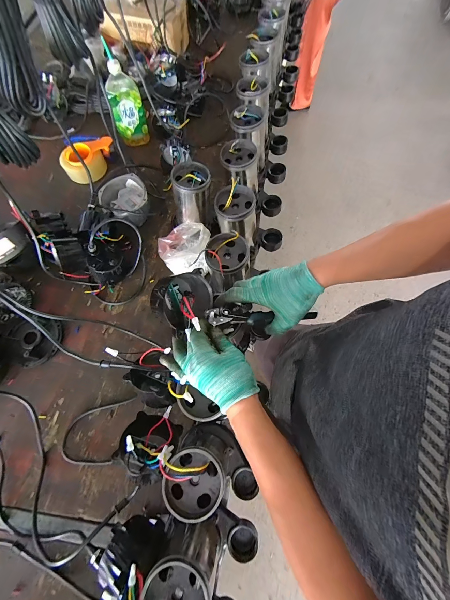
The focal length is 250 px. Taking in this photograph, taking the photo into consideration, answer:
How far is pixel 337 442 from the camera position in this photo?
0.864ft

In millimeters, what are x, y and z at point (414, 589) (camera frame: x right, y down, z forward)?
(132, 202, 174)

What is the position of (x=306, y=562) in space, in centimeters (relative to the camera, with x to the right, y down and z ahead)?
(8.4, 27.0, 25.7)

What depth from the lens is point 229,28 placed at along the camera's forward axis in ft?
3.341

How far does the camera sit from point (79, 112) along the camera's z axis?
2.831 ft

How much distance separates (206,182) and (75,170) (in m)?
0.469

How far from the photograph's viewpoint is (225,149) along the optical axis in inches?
23.77

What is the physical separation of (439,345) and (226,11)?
145.4 centimetres

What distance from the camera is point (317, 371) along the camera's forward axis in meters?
0.360

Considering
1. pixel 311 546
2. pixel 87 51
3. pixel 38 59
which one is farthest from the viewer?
pixel 38 59

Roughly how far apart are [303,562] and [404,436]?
0.179m

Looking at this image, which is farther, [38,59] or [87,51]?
[38,59]

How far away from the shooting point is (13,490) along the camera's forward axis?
51.3 centimetres

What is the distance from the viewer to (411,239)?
35.2cm

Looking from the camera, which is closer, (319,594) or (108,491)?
(319,594)

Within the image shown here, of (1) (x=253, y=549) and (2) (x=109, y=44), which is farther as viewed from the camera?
(2) (x=109, y=44)

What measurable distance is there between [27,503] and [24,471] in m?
0.059

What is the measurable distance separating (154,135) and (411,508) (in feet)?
3.471

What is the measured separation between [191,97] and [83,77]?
0.380 metres

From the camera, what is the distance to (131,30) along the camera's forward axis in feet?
2.869

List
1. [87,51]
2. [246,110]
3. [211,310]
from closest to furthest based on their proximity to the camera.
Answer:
[211,310]
[87,51]
[246,110]

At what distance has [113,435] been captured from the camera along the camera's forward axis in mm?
553

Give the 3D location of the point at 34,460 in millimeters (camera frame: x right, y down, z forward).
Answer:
(-410, 345, 537)
